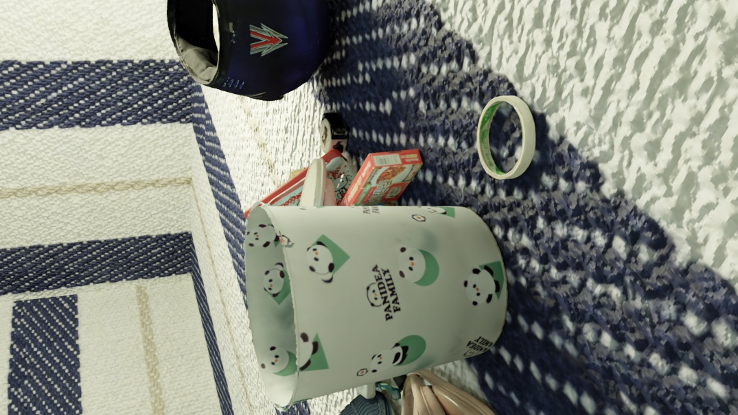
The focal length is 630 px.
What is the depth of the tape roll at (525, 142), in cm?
65.3
